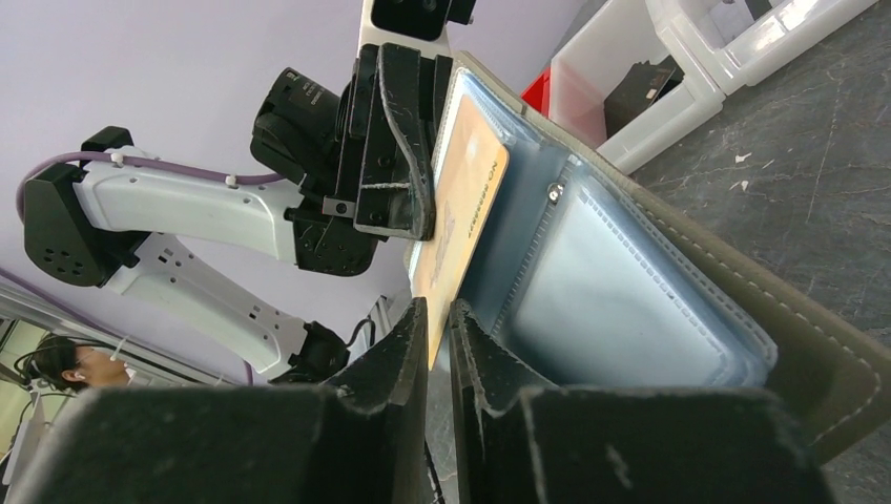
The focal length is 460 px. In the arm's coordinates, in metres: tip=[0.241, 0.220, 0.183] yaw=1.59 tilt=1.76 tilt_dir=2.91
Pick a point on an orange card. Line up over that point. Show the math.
Orange card: pixel (474, 162)
Spot straight below the gripper: (445, 308)
Gap right in the picture ≈ 0.041 m
Gap up in the picture ≈ 0.016 m
Picture right, in the arm's axes = (cos(yaw), sin(yaw)) = (cos(1.59), sin(1.59)) = (-0.019, 1.000)
Picture up, in the arm's axes = (-sin(yaw), cos(yaw)) = (-1.000, -0.019)
Move = gap right × picture right + gap up × picture up = 0.041 × (-0.019, 1.000) + 0.016 × (-1.000, -0.019) = (-0.017, 0.041) m
Goal = tip + move = (0.241, 0.220) + (-0.017, 0.041) = (0.224, 0.261) m
Distance to move = √((-0.017)² + 0.041²) = 0.044 m
Already lined up (within 0.02 m)? 0.044 ≥ 0.02, so no
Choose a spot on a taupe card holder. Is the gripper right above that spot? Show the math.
Taupe card holder: pixel (830, 375)
Spot straight below the gripper: (445, 308)
Gap right in the picture ≈ 0.070 m
Gap up in the picture ≈ -0.063 m
Picture right, in the arm's axes = (cos(yaw), sin(yaw)) = (cos(1.59), sin(1.59)) = (-0.019, 1.000)
Picture up, in the arm's axes = (-sin(yaw), cos(yaw)) = (-1.000, -0.019)
Move = gap right × picture right + gap up × picture up = 0.070 × (-0.019, 1.000) + (-0.063) × (-1.000, -0.019) = (0.062, 0.071) m
Goal = tip + move = (0.241, 0.220) + (0.062, 0.071) = (0.303, 0.291) m
Distance to move = √(0.062² + 0.071²) = 0.094 m
Lined up (within 0.02 m)? 0.094 ≥ 0.02, so no
